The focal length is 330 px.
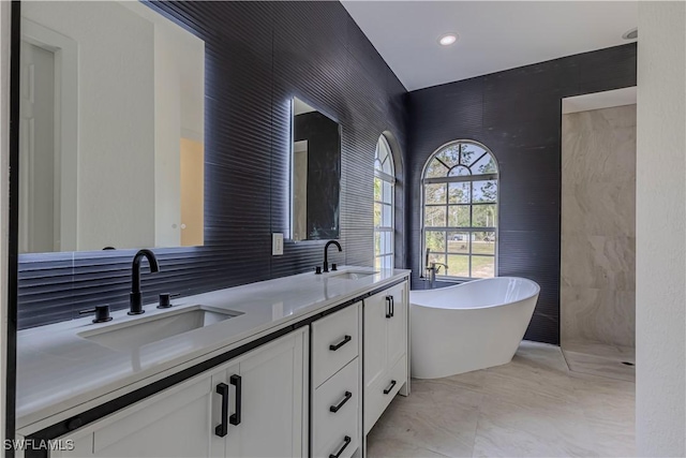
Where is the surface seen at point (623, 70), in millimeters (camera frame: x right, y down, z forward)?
(2622, -1484, 3043)

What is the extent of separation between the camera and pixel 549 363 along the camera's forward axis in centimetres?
286

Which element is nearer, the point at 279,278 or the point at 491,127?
the point at 279,278

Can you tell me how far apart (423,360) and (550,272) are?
175 centimetres

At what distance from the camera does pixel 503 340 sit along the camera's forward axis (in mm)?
2699

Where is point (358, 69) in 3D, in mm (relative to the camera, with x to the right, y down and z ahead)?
(134, -1376, 2803)

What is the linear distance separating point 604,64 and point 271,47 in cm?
324

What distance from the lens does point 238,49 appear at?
157 centimetres

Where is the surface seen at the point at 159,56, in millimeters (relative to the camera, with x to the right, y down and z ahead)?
(-680, -638, 1203)

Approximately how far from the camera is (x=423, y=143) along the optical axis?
3.95 m

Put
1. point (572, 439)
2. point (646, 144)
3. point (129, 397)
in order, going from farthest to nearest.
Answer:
point (572, 439), point (646, 144), point (129, 397)

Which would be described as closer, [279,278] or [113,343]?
[113,343]

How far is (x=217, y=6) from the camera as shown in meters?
1.45

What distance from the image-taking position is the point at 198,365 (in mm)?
739

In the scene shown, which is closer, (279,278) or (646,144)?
(646,144)

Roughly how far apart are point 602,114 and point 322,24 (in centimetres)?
316

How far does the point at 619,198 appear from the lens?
11.1 ft

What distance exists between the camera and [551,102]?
131 inches

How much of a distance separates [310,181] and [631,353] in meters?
3.50

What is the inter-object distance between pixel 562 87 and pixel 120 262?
399 centimetres

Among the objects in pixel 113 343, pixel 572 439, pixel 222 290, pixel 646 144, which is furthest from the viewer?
pixel 572 439

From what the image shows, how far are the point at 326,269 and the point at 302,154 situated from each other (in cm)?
75

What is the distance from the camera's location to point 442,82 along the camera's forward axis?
375cm
